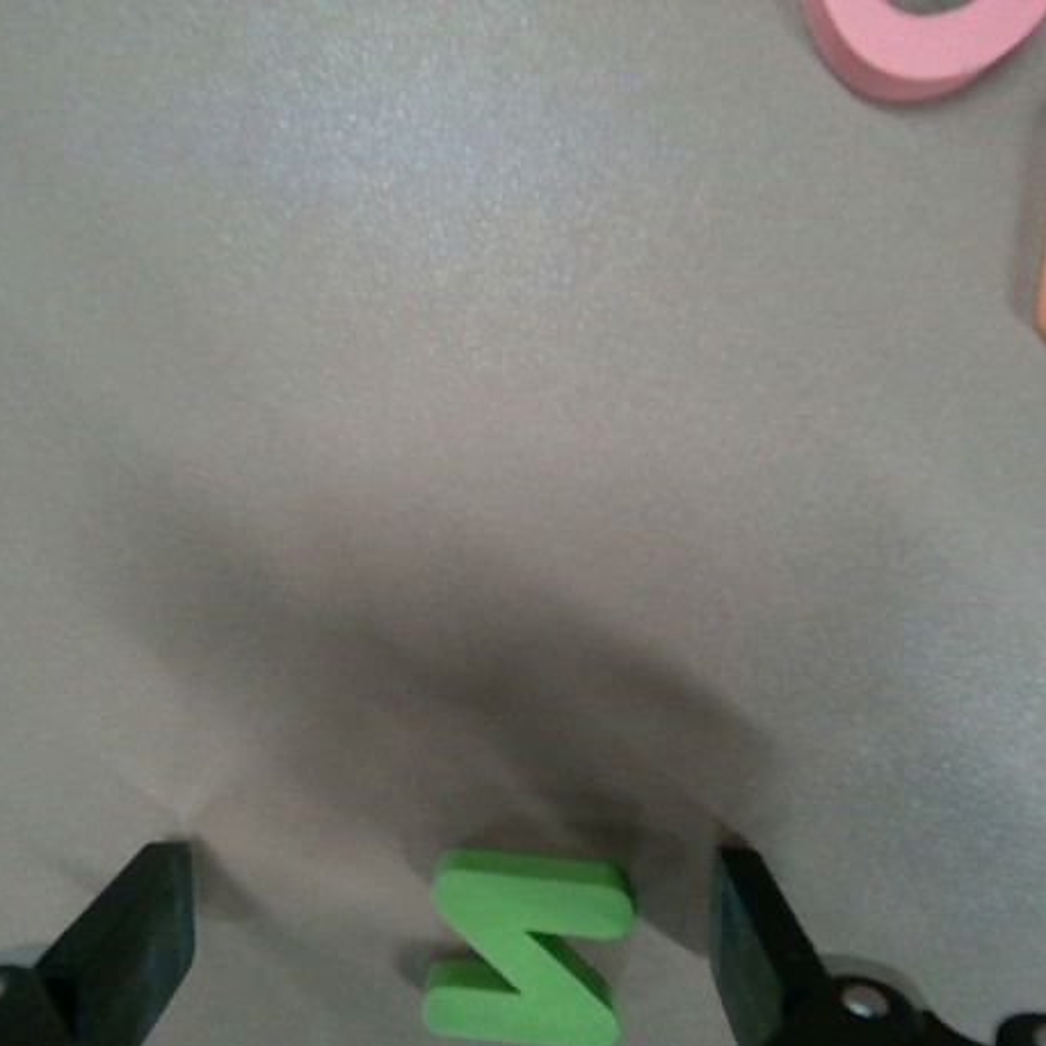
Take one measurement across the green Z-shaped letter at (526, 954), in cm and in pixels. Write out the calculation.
Physical span ~ 3.1 cm
Edge pixels: (517, 1041), (538, 857)
Span in pixels = sqrt((538 - 517)**2 + (1041 - 857)**2) = 185 px
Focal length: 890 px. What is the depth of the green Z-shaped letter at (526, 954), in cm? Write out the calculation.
Depth = focal length * physical span / span in pixels = 890 * 3.1 / 185 = 14.9 cm
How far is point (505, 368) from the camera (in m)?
0.13
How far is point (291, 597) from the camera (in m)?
0.14
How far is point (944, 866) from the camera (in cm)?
14.1
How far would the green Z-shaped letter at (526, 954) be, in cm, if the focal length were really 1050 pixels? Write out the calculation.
Depth = focal length * physical span / span in pixels = 1050 * 3.1 / 185 = 17.6 cm
